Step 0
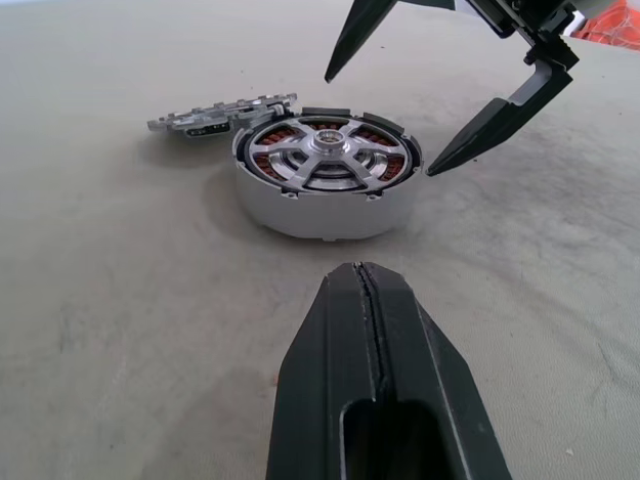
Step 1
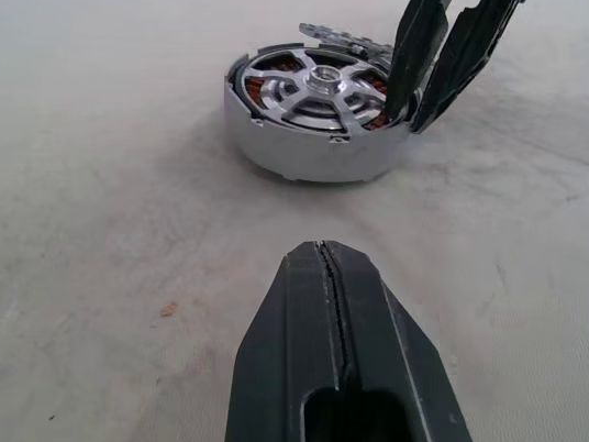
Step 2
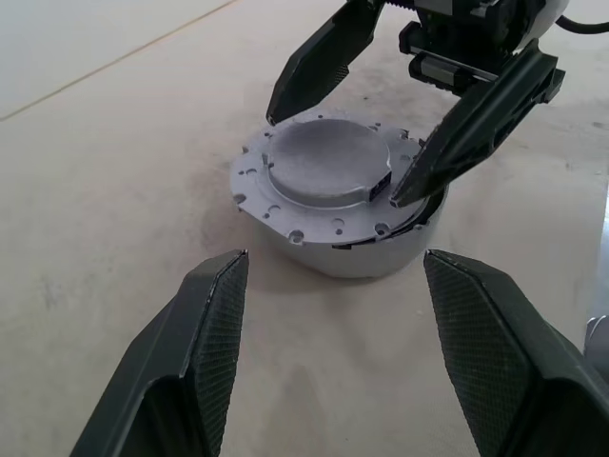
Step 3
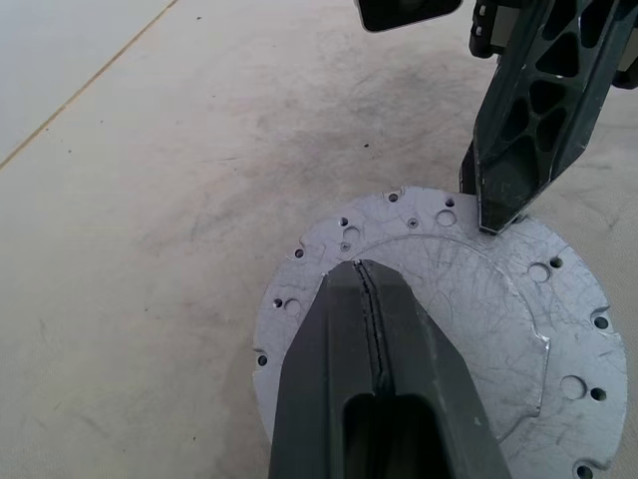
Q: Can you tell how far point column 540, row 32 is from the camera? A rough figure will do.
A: ~9cm
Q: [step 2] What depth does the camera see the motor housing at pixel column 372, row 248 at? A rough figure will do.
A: ~15cm
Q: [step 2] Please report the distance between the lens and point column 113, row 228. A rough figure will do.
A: ~20cm
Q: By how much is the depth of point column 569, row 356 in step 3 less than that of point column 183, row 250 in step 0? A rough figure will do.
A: 9cm
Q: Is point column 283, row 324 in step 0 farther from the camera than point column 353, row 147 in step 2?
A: nope
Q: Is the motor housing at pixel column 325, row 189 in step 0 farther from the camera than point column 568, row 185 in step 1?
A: nope
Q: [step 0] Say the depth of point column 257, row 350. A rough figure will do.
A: ~14cm
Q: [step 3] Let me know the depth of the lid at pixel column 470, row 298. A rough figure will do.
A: ~10cm
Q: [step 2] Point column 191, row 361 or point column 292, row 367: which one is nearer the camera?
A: point column 191, row 361
